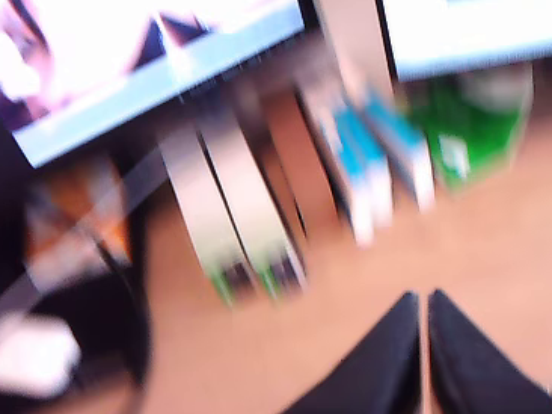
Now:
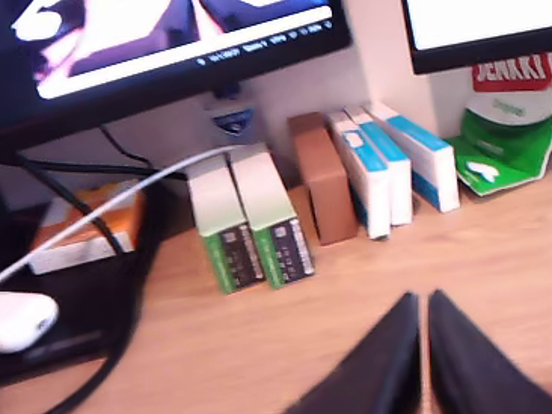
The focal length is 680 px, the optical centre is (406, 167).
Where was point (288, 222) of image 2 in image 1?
[284, 251]
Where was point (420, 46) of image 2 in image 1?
[399, 66]
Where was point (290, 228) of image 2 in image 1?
[285, 255]
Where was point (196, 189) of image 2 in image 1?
[184, 197]
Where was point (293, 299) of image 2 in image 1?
[293, 313]
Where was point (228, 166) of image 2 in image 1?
[208, 160]
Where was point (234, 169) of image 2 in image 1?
[217, 169]
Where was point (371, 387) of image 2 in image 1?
on the gripper
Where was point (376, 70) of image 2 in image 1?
[344, 43]
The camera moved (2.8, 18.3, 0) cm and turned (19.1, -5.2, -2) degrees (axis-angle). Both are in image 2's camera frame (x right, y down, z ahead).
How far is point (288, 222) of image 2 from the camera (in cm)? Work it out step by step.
Same point in image 1: (284, 251)
Lens distortion: small
Corrected for the turn = (284, 251) rotated by (-19.1, 5.2, 2) degrees = (331, 494)
Parallax in y = 494 - 222 = 272 px
Pixels from centre = 494 - 167 = 327 px
Depth = (focal length × move down - pixels from centre × move ahead) / parallax = (680 × 18.3 - 327 × 0) / 272 = (12444 - 0) / 272 = 12444 / 272 = 45.8 cm
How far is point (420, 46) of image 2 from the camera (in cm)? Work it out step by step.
Same point in image 1: (399, 66)
Lens distortion: small
Corrected for the turn = (399, 66) rotated by (-19.1, 5.2, 2) degrees = (461, 296)
Parallax in y = 296 - 46 = 250 px
Pixels from centre = 296 - 167 = 129 px
Depth = (focal length × move down - pixels from centre × move ahead) / parallax = (680 × 18.3 - 129 × 0) / 250 = (12444 - 0) / 250 = 12444 / 250 = 49.8 cm
